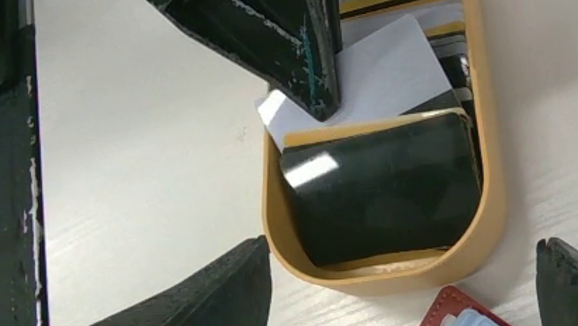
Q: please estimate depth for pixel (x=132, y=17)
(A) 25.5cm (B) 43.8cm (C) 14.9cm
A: B
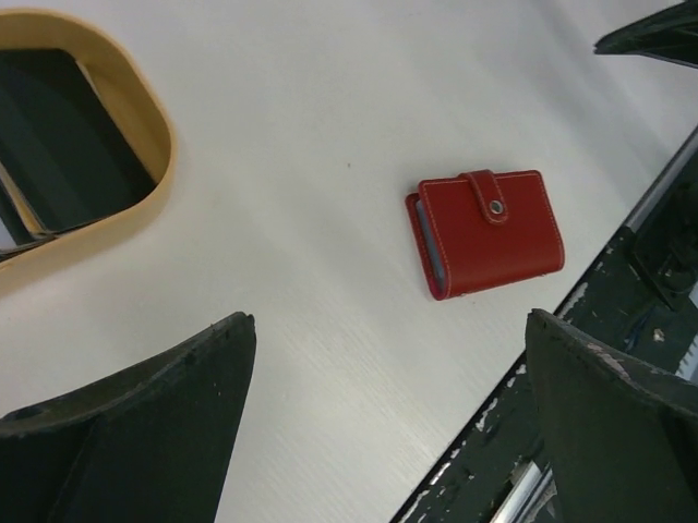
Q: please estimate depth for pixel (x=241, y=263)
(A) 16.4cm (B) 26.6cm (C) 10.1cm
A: B
